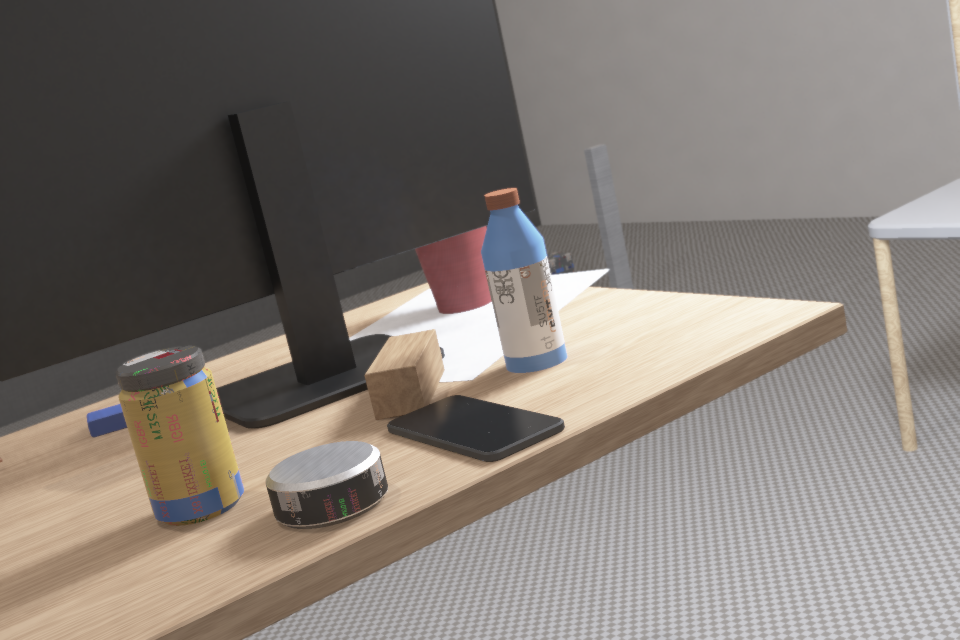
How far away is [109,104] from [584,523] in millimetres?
1525

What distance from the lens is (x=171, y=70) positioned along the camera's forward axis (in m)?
1.13

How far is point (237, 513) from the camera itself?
3.028 feet

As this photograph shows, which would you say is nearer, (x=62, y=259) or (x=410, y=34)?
(x=62, y=259)

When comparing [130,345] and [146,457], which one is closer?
[146,457]

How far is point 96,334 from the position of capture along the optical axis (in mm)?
1114

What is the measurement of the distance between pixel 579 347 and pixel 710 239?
3.62 m

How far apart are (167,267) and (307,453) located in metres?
0.32

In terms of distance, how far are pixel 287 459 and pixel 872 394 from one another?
2.10 metres

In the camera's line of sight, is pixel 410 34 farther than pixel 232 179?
Yes

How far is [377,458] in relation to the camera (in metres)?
0.88

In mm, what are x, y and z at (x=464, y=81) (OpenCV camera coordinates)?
(-16, -252, 1293)

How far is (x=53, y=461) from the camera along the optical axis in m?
1.17

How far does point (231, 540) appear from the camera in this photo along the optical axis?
87.2cm

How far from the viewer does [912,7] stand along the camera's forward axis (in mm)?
4095

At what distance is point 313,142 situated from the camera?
1.21m

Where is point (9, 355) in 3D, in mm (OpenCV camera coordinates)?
(-414, 31, 1076)
